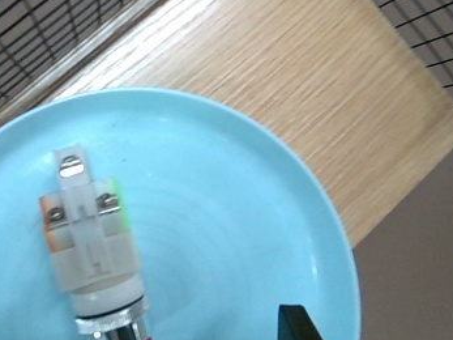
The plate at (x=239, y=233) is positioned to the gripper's right.
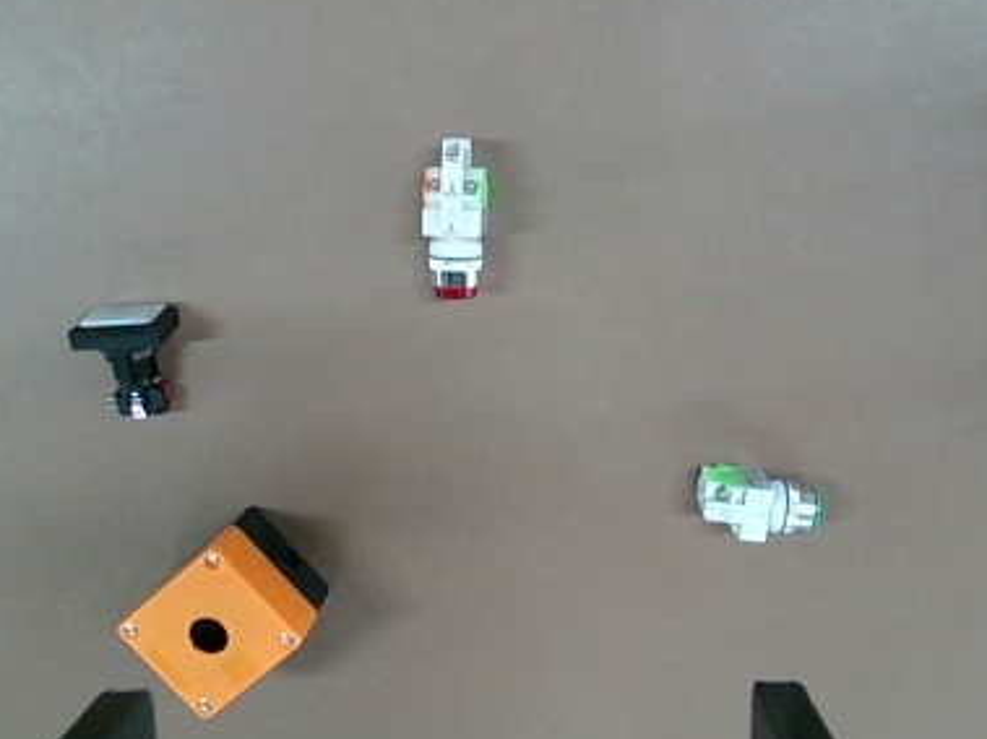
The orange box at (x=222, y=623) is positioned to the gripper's left.
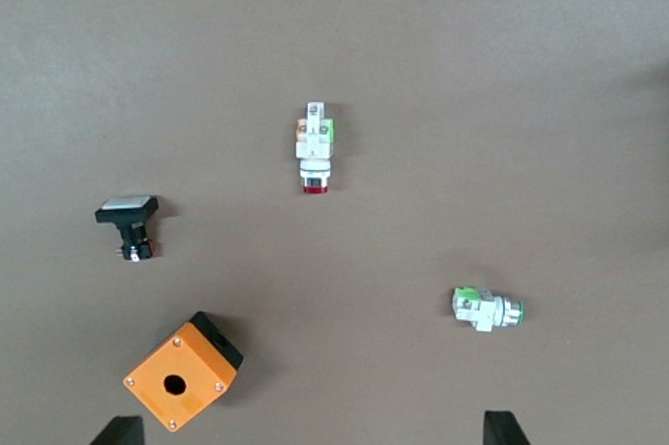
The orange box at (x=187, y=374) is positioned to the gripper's left.
